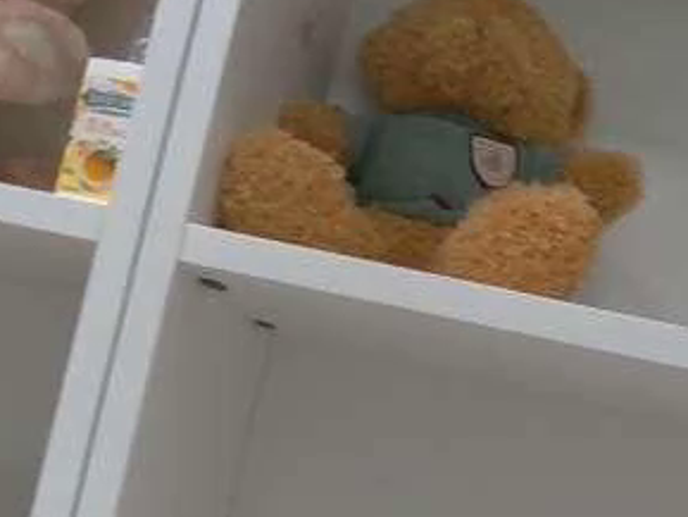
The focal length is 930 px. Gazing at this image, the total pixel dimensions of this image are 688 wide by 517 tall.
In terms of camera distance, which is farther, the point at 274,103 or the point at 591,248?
the point at 274,103

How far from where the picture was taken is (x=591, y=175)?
1.867 ft

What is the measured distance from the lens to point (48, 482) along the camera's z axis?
41.4 centimetres

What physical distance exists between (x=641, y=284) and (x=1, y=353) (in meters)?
0.458

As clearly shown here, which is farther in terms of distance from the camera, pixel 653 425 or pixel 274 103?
pixel 653 425

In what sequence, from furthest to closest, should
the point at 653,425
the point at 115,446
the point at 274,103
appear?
the point at 653,425 → the point at 274,103 → the point at 115,446

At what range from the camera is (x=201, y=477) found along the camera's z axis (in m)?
0.545

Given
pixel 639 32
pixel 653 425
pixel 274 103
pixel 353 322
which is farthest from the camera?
pixel 639 32

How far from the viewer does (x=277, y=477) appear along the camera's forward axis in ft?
2.099

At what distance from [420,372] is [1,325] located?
30.3 cm

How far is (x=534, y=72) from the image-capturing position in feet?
1.929

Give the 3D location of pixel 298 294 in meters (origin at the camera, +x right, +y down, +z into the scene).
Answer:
(-0.021, 0.018, 0.448)

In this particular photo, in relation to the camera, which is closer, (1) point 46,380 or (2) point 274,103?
(2) point 274,103

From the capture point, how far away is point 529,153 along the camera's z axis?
591 millimetres

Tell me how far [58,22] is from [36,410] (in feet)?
0.868

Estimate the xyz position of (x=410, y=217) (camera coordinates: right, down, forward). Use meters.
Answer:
(0.040, -0.023, 0.567)

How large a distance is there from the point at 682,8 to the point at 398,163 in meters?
0.261

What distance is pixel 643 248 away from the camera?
0.651 metres

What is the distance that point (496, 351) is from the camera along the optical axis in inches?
18.84

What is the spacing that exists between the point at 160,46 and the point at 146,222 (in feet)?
0.273

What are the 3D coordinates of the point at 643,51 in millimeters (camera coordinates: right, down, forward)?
(214, -146, 679)

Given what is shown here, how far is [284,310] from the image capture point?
523 millimetres

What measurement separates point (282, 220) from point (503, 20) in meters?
0.218
